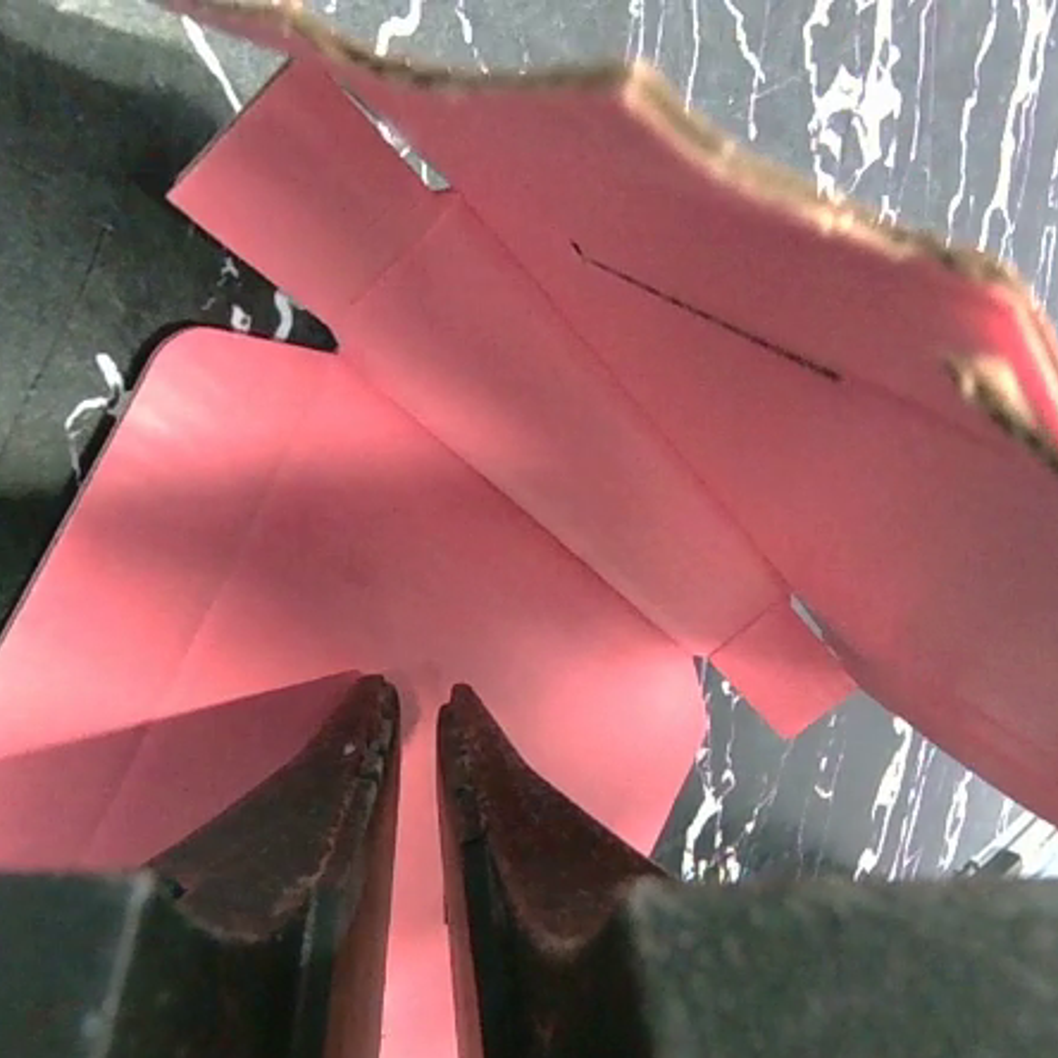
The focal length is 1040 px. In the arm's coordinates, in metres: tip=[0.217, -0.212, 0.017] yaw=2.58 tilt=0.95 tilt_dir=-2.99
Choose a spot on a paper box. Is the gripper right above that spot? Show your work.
Paper box: pixel (320, 549)
Going straight down, the gripper lands at: (398, 699)
Offset right in the image ≈ -0.012 m
Offset up in the image ≈ 0.025 m
Image right, in the arm's axes = (cos(yaw), sin(yaw)) = (cos(2.58), sin(2.58)) = (-0.846, 0.533)
Image up, in the arm's axes = (-sin(yaw), cos(yaw)) = (-0.533, -0.846)
Move = offset right × image right + offset up × image up = -0.012 × (-0.846, 0.533) + 0.025 × (-0.533, -0.846) = (-0.003, -0.028) m
New position = tip + move = (0.217, -0.212) + (-0.003, -0.028) = (0.214, -0.240) m
Distance to move = √((-0.003)² + (-0.028)²) = 0.028 m
Lined up (within 0.02 m)? 0.028 ≥ 0.02, so no
